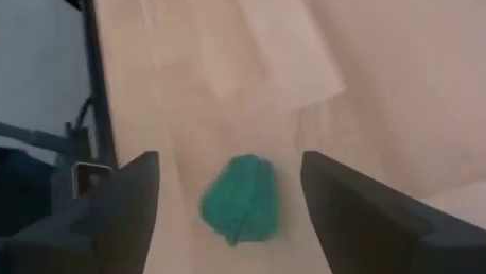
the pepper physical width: 2.0 inches
